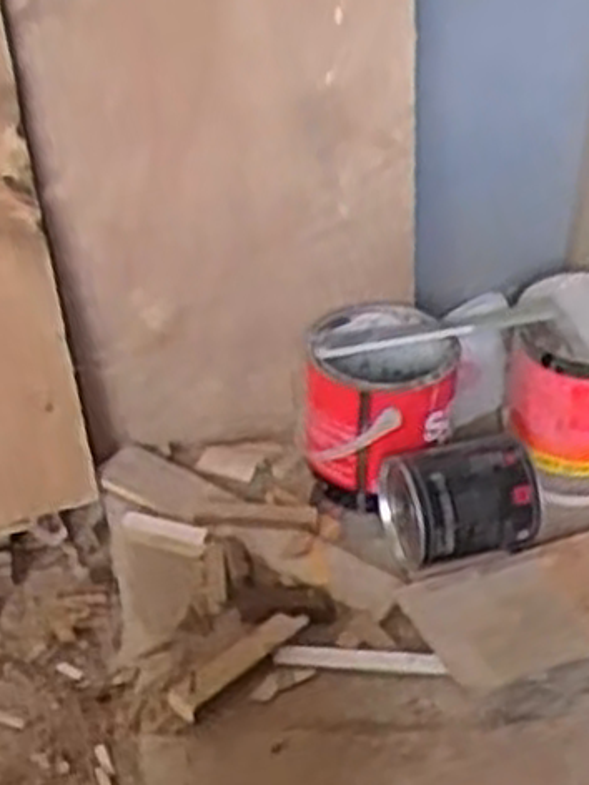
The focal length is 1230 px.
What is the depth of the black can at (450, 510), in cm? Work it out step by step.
Endpoints: (380, 517), (537, 481)
Actual size ≈ 15.2 cm
Size in pixels = √((537 − 380)² + (517 − 481)²) = 161 px
Distance = focal length × actual size / size in pixels = 1230 × 15.2 / 161 = 116.1 cm
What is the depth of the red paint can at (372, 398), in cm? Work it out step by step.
Endpoints: (373, 301), (373, 496)
Actual size ≈ 19.5 cm
Size in pixels = 496 − 301 = 195 px
Distance = focal length × actual size / size in pixels = 1230 × 19.5 / 195 = 123.0 cm
